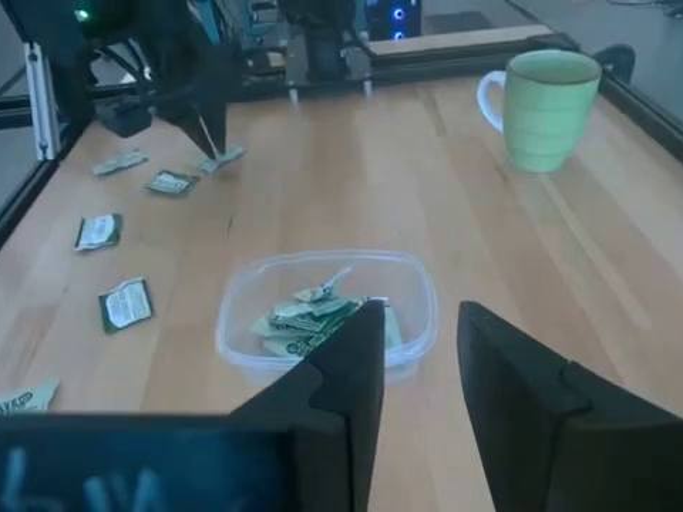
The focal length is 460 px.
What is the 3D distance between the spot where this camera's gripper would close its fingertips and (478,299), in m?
0.270

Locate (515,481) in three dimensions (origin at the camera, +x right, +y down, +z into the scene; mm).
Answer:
(28, 36, 72)

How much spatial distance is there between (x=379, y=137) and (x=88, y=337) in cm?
37.4

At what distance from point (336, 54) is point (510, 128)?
301 millimetres

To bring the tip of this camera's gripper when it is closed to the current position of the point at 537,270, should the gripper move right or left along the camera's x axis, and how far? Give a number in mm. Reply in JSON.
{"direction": "right", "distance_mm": 146}

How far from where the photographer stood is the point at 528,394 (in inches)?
2.56

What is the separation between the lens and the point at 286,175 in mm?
525

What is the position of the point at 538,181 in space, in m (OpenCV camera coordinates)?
(0.207, -0.079, 0.468)

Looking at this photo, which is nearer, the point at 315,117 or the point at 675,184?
the point at 675,184

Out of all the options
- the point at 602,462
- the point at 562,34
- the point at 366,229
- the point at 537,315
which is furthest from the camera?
the point at 562,34

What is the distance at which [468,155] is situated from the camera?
0.517 metres

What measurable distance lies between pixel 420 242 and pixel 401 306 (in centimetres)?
8.7

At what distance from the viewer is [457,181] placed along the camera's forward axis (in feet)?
1.580

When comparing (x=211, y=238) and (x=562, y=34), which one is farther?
(x=562, y=34)

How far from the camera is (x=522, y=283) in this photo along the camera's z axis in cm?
36.7

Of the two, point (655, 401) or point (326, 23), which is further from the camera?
point (326, 23)

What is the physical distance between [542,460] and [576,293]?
0.332m

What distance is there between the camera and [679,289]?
1.130 ft

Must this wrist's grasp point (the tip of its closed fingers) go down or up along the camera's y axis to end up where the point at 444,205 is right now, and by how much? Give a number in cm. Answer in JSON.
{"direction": "up", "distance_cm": 6.9}

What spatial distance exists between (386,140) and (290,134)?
12.4 centimetres

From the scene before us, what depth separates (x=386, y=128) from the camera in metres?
0.583

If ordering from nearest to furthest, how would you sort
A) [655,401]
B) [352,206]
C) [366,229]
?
[655,401], [366,229], [352,206]

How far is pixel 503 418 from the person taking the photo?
0.076 m

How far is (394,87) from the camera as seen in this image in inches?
26.41

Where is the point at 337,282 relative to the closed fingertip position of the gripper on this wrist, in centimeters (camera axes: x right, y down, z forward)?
(-2.1, 0.2, 25.6)

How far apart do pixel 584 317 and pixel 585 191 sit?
17.2cm

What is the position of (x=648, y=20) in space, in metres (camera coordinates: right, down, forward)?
(2.211, -1.700, 3.129)
